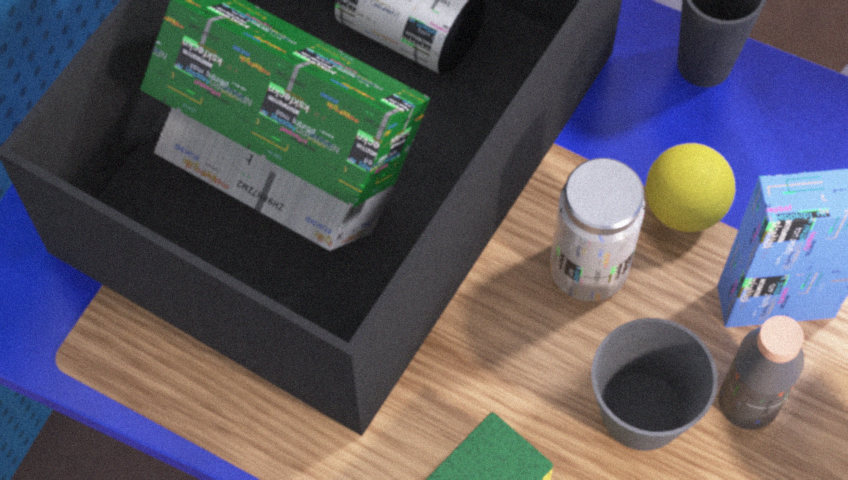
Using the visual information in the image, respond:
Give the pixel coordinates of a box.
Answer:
[285, 96]

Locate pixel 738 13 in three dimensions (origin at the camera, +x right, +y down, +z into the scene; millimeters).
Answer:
(259, -187, 1346)

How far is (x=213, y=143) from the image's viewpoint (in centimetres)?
125.8

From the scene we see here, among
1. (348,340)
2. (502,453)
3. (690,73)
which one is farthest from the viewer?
(690,73)

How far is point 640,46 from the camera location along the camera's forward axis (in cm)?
140.0

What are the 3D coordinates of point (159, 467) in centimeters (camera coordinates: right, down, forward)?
(-31.0, 26.7, 191.8)

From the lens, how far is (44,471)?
1.917 metres

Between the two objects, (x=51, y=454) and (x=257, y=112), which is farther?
(x=51, y=454)

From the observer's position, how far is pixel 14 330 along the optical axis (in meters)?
1.292

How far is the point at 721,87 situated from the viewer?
138.2 cm

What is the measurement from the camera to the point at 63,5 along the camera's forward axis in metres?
1.555

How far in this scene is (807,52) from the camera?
181.1 cm

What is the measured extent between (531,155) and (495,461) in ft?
0.833

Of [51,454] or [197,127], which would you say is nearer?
[197,127]

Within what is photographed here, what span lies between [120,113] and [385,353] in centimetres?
30.3

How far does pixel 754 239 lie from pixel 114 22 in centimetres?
49.5

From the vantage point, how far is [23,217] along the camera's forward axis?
1.334 m

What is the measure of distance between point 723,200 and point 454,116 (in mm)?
239
